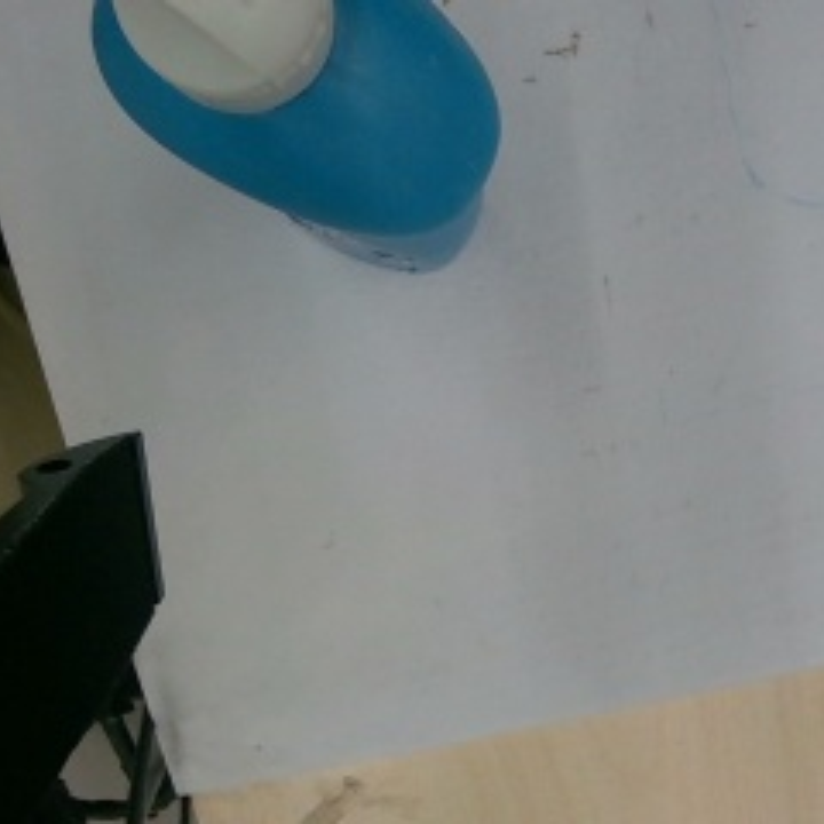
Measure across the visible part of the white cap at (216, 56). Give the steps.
Actual size ≈ 2.8 cm
Edges: (142, 56), (324, 56)
Size in the image = 324 - 142 = 182 px
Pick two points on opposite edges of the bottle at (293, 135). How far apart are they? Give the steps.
Actual size ≈ 7.0 cm
Edges: (152, 135), (499, 135)
Size in the image = 499 - 152 = 347 px
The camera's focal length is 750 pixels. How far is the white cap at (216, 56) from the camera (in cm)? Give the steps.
Distance = focal length * actual size / size in the image = 750 * 2.8 / 182 = 11.5 cm
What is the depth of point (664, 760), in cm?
33.4
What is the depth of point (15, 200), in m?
0.306
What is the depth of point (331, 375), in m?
0.312
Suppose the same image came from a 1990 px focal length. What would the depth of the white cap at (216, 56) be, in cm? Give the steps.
Distance = focal length * actual size / size in the image = 1990 * 2.8 / 182 = 30.6 cm
